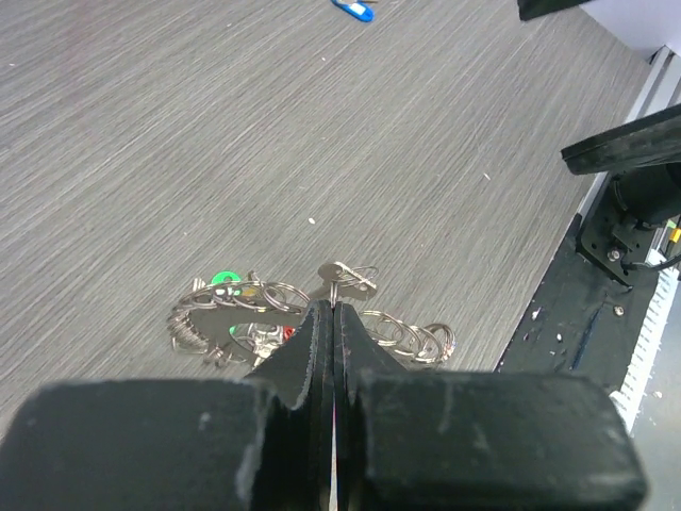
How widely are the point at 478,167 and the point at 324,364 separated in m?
0.360

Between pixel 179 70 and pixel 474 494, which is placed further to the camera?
pixel 179 70

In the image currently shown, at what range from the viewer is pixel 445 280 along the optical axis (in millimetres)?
348

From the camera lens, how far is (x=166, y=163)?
31.6cm

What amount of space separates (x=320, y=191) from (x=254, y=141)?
6.8cm

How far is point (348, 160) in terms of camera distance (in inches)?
14.29

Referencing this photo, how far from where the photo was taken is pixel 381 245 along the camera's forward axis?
1.125 ft

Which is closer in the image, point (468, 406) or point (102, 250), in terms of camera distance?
point (468, 406)

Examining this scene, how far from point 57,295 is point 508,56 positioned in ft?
1.634

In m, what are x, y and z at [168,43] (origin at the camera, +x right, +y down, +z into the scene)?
(-0.148, -0.183, 0.354)

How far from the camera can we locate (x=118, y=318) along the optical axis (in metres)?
0.270

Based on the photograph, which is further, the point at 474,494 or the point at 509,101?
the point at 509,101

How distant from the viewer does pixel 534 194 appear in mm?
412

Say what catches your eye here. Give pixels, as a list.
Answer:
- silver key [348,279]

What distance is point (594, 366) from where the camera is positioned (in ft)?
1.172

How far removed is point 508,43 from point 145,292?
47.3 cm

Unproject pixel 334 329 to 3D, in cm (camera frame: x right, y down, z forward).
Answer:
(-0.2, 1.9, 11.2)

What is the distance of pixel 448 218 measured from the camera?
371 mm
